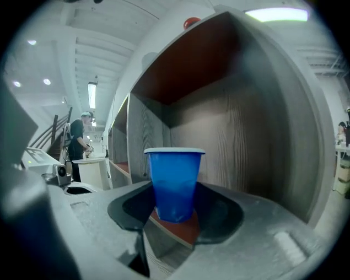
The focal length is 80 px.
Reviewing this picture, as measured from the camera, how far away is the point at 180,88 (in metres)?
0.19

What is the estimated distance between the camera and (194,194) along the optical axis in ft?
0.28

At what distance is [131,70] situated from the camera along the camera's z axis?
0.74 m

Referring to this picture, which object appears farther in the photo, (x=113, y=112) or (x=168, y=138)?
(x=113, y=112)

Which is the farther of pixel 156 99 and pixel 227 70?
pixel 156 99

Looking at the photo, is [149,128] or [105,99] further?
[105,99]

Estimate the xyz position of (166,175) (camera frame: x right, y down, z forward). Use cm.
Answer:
(-0.8, 3.1, 7.0)

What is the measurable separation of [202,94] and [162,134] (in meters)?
0.15

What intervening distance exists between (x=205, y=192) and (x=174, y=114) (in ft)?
0.74

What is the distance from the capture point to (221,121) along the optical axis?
0.16 meters

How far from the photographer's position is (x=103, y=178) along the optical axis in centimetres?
100.5

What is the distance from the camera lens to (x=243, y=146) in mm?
130

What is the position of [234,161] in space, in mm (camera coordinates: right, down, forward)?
(117, 43, 141)

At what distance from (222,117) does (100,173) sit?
4.816ft

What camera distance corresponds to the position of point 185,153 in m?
0.07

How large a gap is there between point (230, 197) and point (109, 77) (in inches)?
103.33

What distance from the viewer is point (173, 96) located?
0.23m
